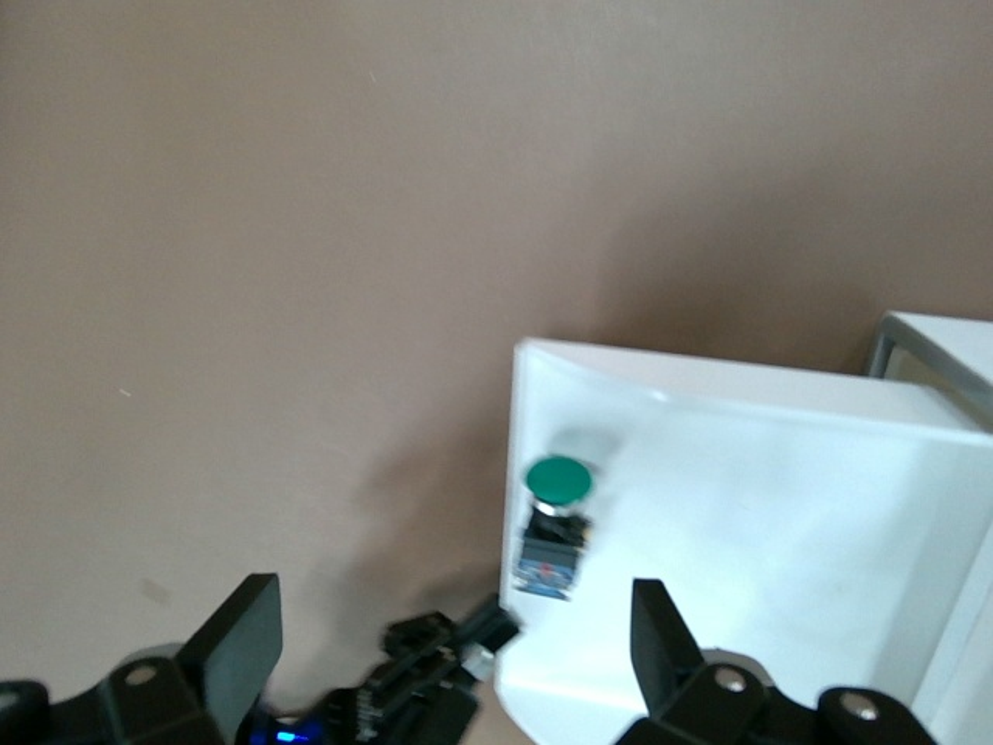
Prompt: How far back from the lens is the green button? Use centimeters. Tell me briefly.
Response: It's 32.7 centimeters away.

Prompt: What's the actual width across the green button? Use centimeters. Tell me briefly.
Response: I'd say 3.5 centimeters.

